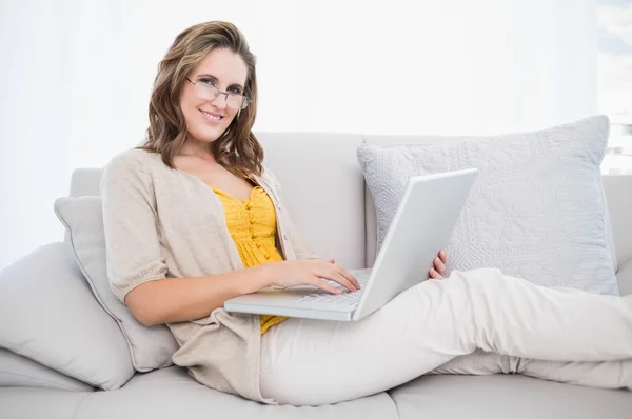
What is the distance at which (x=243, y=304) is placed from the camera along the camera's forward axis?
1197 mm

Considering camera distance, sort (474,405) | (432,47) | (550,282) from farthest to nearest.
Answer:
(432,47), (550,282), (474,405)

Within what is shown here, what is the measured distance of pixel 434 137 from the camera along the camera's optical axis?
79.7 inches

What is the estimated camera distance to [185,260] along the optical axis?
58.0 inches

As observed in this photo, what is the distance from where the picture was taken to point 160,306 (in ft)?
4.37

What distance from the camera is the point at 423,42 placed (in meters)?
3.37

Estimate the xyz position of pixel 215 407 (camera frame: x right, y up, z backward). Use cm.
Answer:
(-19, -37, -119)

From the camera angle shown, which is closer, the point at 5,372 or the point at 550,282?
the point at 5,372

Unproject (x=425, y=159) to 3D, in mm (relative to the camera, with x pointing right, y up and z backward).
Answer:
(306, 141, -1804)

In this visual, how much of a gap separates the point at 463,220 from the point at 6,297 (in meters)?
1.10

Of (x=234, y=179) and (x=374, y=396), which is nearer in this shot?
(x=374, y=396)

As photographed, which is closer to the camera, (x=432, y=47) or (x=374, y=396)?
(x=374, y=396)

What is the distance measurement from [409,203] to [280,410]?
47cm

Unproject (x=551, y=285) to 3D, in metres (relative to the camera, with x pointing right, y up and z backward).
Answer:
(0.59, -0.19, -1.61)

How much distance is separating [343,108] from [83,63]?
1.41m

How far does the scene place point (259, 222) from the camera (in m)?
1.67

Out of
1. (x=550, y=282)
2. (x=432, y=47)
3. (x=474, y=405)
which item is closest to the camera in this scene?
(x=474, y=405)

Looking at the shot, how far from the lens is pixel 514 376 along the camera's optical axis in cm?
135

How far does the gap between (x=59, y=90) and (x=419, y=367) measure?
2864 millimetres

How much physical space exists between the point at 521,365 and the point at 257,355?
553 millimetres

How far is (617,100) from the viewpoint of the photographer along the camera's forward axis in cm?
352

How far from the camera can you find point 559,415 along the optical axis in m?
1.14

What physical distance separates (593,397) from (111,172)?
110cm
